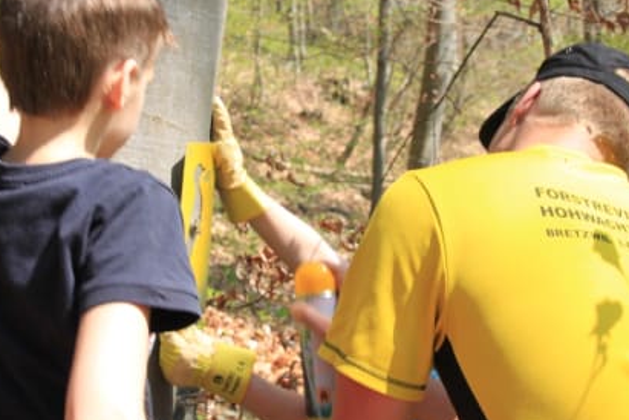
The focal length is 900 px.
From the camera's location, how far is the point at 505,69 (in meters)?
14.7

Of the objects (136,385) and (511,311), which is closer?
(136,385)

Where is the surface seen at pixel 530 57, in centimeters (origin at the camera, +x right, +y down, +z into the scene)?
(363, -257, 1537)

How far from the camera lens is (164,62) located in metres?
2.11

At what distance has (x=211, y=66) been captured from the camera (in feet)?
7.40

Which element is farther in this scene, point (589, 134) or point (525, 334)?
point (589, 134)

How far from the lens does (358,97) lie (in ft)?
68.5

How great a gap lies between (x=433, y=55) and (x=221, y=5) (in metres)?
5.98

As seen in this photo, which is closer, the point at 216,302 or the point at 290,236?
the point at 290,236

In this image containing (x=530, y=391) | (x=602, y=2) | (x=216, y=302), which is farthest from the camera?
(x=602, y=2)

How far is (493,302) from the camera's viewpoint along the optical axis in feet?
5.67

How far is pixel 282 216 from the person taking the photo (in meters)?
2.84

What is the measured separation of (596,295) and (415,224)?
1.18ft

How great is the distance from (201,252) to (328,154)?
15.5 metres

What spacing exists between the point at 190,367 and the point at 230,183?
0.63m

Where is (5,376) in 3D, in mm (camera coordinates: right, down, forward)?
(-542, 291, 1570)

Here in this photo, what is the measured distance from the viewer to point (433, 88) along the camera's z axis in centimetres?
790

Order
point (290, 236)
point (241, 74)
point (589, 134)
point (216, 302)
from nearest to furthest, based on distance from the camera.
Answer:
point (589, 134) < point (290, 236) < point (216, 302) < point (241, 74)

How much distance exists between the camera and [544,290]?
173cm

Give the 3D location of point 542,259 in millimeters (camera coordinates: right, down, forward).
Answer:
(433, 94, 1751)

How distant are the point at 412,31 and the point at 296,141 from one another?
573cm

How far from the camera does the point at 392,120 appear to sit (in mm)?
15649

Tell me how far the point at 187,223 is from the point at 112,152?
0.56m
